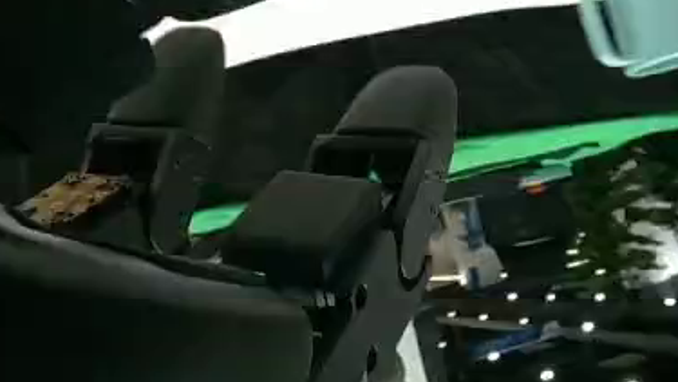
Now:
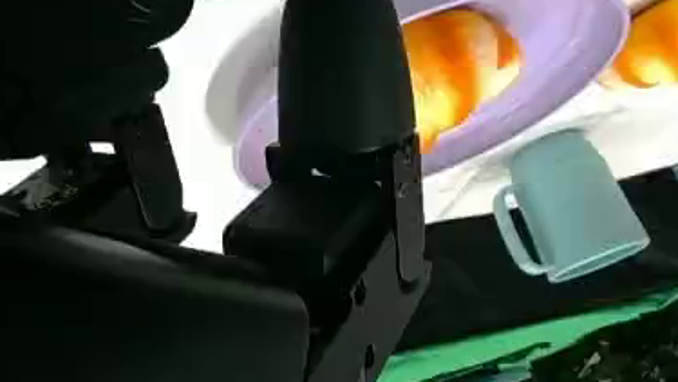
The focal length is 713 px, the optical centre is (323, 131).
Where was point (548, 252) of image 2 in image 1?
[631, 45]
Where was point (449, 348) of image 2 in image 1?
[499, 139]
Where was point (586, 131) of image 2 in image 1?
out of view
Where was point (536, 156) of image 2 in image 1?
out of view
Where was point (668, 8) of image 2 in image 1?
out of view
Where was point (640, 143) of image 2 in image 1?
out of view
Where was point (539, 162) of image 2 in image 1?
out of view
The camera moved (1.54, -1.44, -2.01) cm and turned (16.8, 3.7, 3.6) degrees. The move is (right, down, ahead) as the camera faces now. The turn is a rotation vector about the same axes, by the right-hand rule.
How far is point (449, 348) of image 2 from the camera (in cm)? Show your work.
Same point in image 1: (499, 139)
Lens distortion: small
Corrected for the turn = (499, 139) rotated by (-16.8, -3.7, -3.6) degrees = (464, 343)
Disparity in x = 464 − 449 = 15 px
Pixels from centre = 464 − 323 = 141 px
Depth = (focal length × move right − pixels from centre × move ahead) / disparity = (713 × 1.54 − 141 × (-2.01)) / 15 = (1098.02 − (-283.41)) / 15 = 1381.43 / 15 = 92.1 cm
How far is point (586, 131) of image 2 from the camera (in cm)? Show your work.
Same point in image 1: out of view, so can't triangulate
Depth ≈ 55.3 cm
